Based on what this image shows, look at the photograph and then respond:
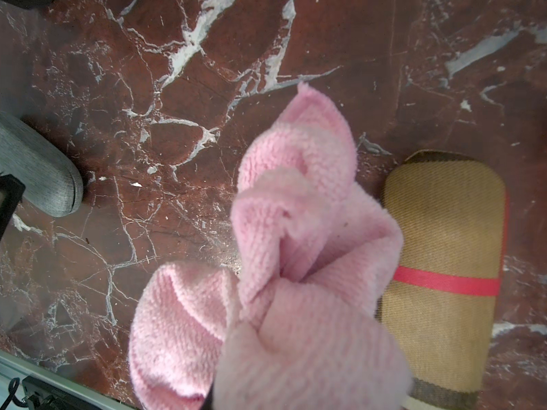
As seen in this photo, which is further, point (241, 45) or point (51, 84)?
point (51, 84)

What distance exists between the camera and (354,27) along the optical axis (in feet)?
0.507

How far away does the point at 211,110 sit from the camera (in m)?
0.195

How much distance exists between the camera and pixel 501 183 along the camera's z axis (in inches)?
4.99

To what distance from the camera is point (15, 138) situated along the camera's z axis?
0.753ft

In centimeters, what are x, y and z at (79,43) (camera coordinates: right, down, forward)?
(-19.9, -15.4, 22.0)

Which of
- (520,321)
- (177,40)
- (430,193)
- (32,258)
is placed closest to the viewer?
(430,193)

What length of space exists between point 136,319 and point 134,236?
184mm

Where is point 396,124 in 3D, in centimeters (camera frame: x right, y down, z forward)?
(8.2, -5.1, 16.0)

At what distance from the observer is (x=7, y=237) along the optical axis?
0.335 m

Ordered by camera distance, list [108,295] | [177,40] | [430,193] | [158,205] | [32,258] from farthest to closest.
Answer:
[32,258]
[108,295]
[158,205]
[177,40]
[430,193]

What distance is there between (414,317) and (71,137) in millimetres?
362

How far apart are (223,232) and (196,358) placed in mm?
131

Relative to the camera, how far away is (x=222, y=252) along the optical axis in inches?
8.76

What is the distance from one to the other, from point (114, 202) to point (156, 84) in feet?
0.440

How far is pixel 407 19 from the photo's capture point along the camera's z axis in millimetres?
147

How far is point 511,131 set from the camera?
14.5 centimetres

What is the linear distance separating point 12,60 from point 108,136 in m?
0.167

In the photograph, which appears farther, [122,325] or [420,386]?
[122,325]

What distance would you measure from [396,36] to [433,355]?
0.607 feet

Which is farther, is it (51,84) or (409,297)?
(51,84)

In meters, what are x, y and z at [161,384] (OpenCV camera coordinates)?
(-0.046, 0.069, 0.093)

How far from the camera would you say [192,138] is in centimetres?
20.6
